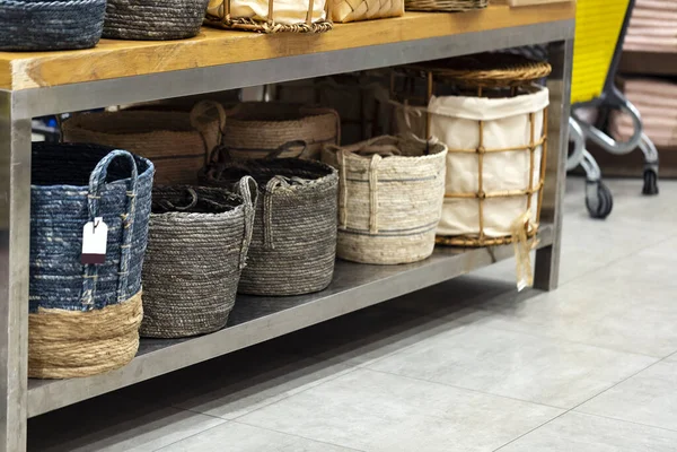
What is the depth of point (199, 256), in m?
3.41
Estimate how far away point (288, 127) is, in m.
4.34
